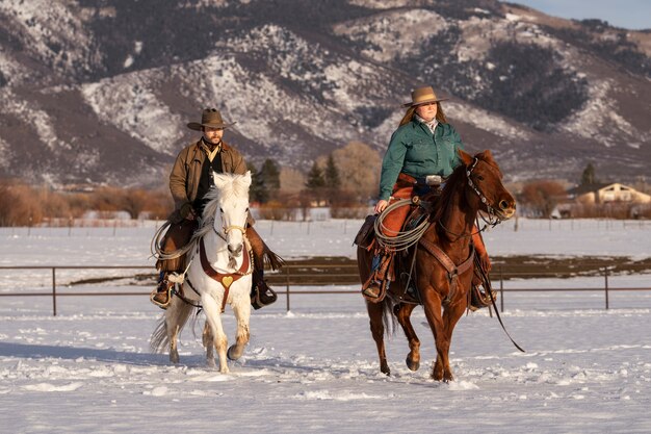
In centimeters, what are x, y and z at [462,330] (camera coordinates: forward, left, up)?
(2297, -258, -214)

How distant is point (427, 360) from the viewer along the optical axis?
644 inches

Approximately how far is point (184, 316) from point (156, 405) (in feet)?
12.7

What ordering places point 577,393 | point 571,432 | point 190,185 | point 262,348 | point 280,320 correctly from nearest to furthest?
1. point 571,432
2. point 577,393
3. point 190,185
4. point 262,348
5. point 280,320

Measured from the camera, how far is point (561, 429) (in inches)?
363

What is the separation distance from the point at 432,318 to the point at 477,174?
1499 mm

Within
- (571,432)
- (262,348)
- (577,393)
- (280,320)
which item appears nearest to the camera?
(571,432)

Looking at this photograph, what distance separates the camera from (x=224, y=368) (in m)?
13.2

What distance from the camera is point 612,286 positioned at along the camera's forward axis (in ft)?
127

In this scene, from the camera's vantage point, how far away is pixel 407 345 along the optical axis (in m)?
19.1

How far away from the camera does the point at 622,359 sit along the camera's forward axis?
15.7 meters

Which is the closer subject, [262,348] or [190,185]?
[190,185]

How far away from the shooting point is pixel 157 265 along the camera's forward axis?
13711 millimetres

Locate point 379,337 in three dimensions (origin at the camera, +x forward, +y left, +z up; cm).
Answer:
(1349, -59, -134)

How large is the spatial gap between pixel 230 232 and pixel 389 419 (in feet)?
10.4

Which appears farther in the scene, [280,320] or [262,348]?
[280,320]

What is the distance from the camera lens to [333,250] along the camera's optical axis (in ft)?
208

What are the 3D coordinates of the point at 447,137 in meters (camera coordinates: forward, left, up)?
(12.96, -1.30, 0.84)

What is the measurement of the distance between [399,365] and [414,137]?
315cm

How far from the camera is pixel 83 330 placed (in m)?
23.7

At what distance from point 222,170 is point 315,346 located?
609cm

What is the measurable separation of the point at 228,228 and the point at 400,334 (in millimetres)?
9764
